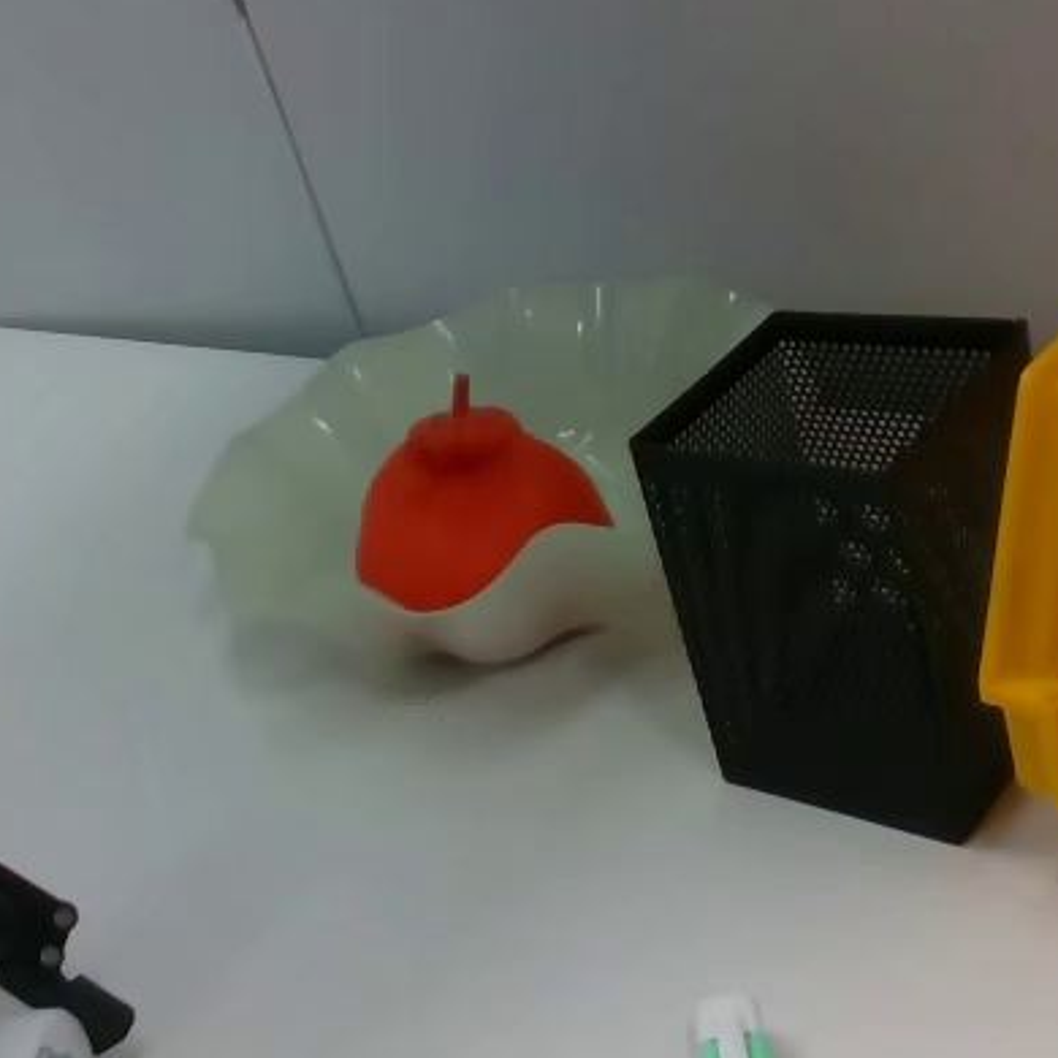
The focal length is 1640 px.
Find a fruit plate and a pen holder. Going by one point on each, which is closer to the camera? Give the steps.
Fruit plate: pixel (595, 356), depth ≈ 62.7 cm
Pen holder: pixel (823, 476), depth ≈ 36.8 cm
Comparison: 36.8 < 62.7
Closer: pen holder
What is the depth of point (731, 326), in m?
0.58
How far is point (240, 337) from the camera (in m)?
0.88
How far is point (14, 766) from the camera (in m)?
0.57
